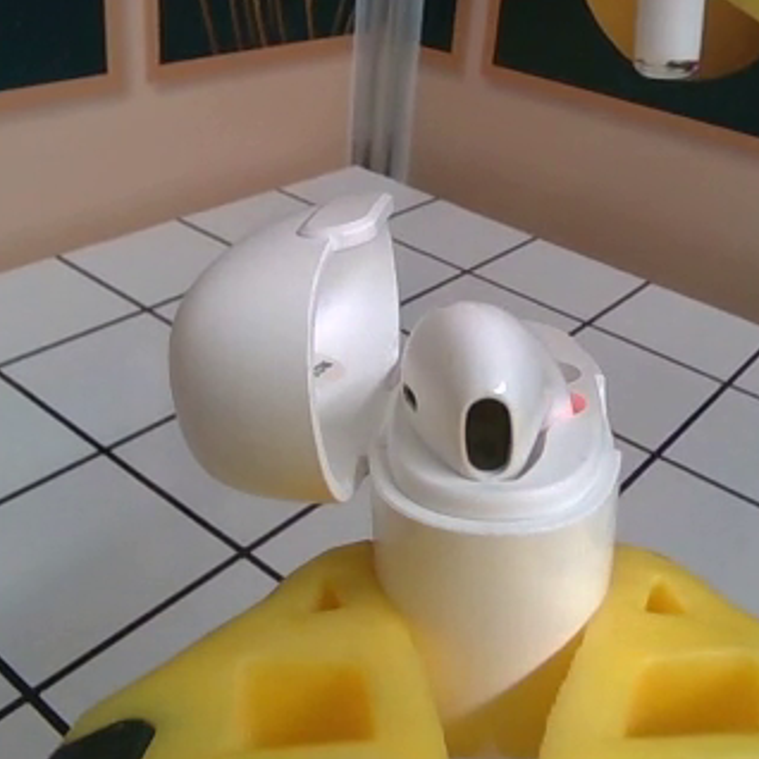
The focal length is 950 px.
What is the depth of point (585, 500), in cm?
7.3
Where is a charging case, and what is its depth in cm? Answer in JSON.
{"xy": [485, 533], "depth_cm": 7.0}
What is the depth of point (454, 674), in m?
0.074
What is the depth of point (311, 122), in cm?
81.7
